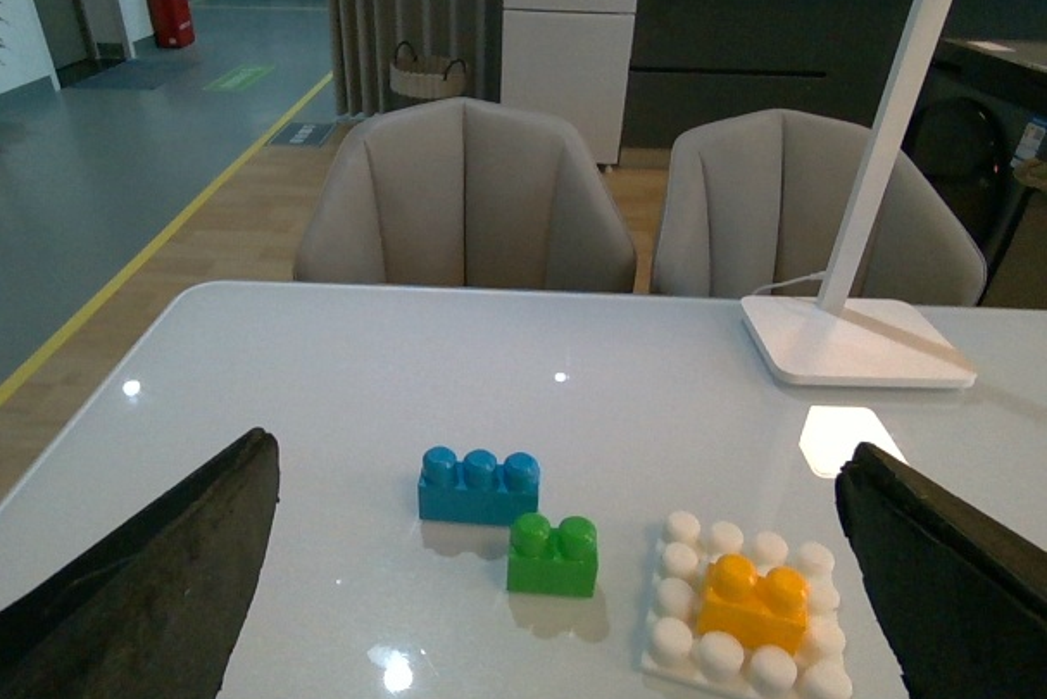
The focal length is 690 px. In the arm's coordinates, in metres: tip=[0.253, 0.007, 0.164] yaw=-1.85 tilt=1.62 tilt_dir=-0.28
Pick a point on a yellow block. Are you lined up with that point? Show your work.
Yellow block: pixel (756, 599)
Where the gripper would land, going straight down: below the image
Error right in the image ≈ 0.172 m
Error up in the image ≈ 0.230 m
Image right, in the arm's axes = (cos(yaw), sin(yaw)) = (cos(-1.85), sin(-1.85)) = (-0.276, -0.961)
Image up, in the arm's axes = (-sin(yaw), cos(yaw)) = (0.961, -0.276)
Move = error right · image right + error up · image up = 0.172 · (-0.276, -0.961) + 0.230 · (0.961, -0.276) = (0.174, -0.229) m
New position = tip + move = (0.253, 0.007) + (0.174, -0.229) = (0.427, -0.222) m
Distance to move = √(0.174² + (-0.229)²) = 0.288 m
Lined up (within 0.02 m)? 0.288 ≥ 0.02, so no
